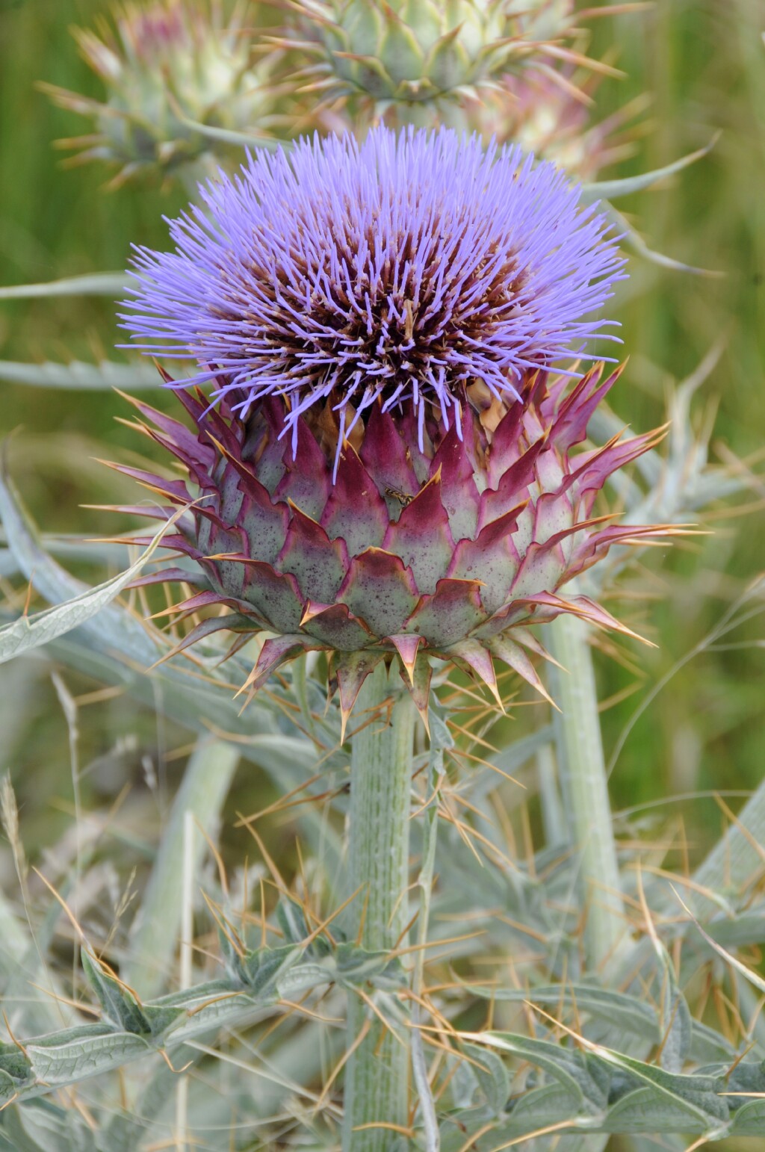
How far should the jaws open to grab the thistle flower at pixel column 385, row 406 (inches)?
about 3.3 inches
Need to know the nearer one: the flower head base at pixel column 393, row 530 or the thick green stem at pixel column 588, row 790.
the flower head base
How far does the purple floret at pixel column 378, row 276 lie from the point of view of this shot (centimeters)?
about 25.5 centimeters
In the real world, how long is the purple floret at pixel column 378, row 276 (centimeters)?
about 7.3 centimeters
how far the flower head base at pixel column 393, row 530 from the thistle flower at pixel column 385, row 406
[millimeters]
about 18 millimeters
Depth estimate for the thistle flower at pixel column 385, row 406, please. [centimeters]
about 24.6 centimeters
